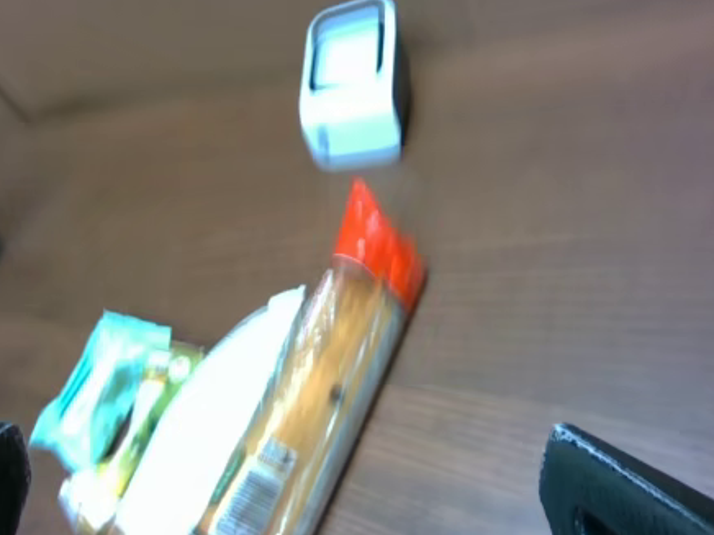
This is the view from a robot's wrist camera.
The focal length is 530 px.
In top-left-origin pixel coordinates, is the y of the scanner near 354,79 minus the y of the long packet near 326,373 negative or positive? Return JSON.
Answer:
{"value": "negative"}
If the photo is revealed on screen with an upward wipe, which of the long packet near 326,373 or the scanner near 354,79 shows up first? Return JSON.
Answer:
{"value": "the long packet"}
